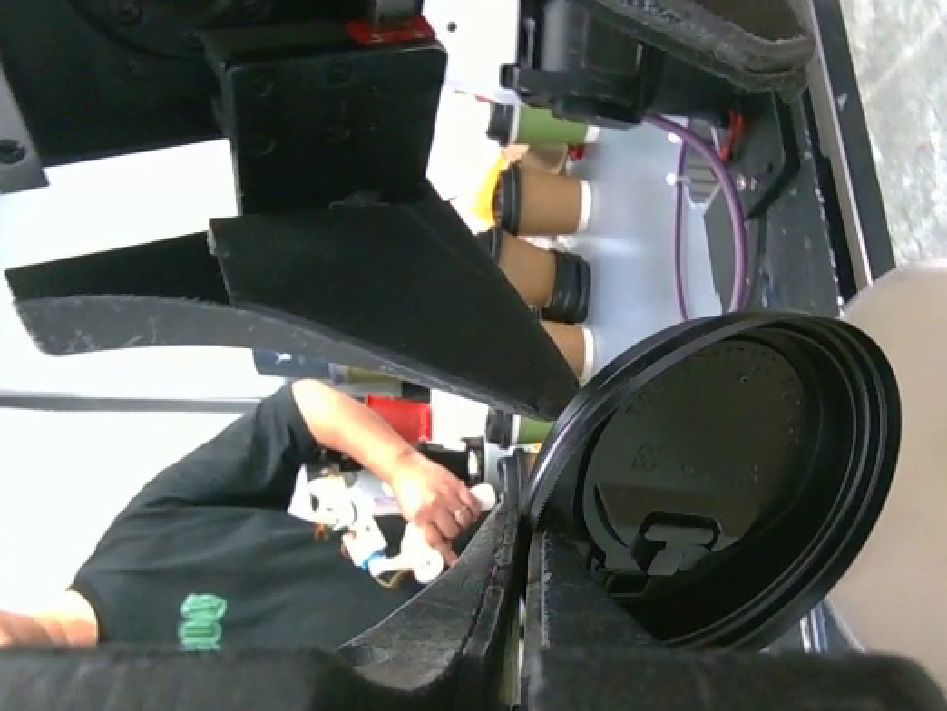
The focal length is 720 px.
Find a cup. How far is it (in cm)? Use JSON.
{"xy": [536, 204], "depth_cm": 82.2}
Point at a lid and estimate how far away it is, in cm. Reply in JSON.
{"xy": [717, 470], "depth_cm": 16.1}
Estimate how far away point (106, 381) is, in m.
2.386
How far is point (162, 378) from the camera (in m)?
2.416
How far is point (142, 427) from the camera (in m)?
2.404
